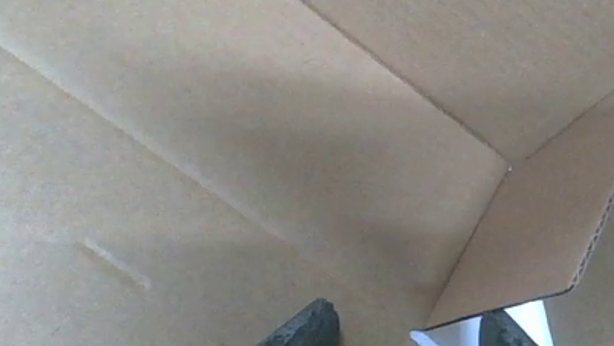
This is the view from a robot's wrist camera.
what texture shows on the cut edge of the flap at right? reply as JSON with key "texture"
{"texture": "corrugated"}
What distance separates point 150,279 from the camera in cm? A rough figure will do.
about 21cm
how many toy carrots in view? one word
Zero
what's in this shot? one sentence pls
A close view of a brown cardboard box, with dark gripper tips and a bit of something white at the bottom edge.
